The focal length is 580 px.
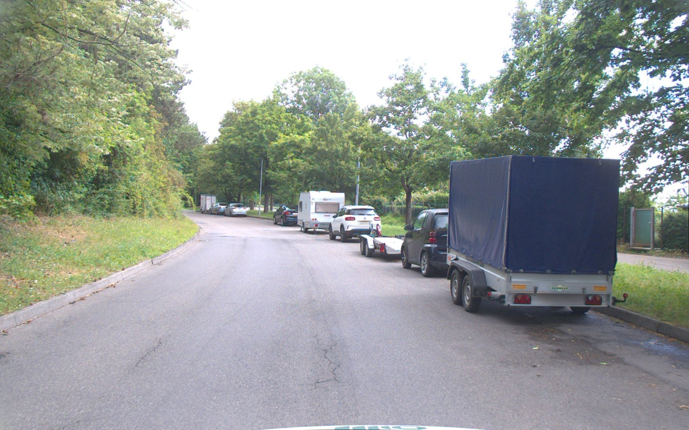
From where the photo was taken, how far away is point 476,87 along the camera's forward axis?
2390 centimetres

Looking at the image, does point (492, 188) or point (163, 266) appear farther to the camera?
point (163, 266)

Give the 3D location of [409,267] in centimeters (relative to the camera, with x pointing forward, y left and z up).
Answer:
(1551, -158, -142)

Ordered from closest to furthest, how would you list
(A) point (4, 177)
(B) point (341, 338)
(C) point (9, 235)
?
1. (B) point (341, 338)
2. (C) point (9, 235)
3. (A) point (4, 177)

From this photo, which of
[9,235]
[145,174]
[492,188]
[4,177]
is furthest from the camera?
[145,174]

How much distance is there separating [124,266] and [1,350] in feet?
23.2

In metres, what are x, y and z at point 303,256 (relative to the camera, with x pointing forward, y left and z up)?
(19.06, 1.53, -1.41)

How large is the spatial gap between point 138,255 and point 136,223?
869 cm

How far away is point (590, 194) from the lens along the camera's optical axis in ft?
26.4

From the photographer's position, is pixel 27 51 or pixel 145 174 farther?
pixel 145 174

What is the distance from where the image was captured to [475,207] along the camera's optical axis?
9601mm

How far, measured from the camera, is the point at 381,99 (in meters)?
30.6

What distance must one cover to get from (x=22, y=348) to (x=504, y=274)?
621 cm

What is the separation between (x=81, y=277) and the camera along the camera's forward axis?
35.9 feet

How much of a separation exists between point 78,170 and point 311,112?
53.9m

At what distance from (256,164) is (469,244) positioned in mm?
60659

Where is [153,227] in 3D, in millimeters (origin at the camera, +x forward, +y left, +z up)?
(24348, 8262, -649)

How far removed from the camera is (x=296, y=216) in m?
45.2

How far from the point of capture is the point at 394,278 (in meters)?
13.1

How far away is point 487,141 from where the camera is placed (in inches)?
646

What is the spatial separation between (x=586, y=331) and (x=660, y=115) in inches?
182

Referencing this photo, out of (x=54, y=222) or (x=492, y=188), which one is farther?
(x=54, y=222)

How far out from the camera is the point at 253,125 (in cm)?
6384
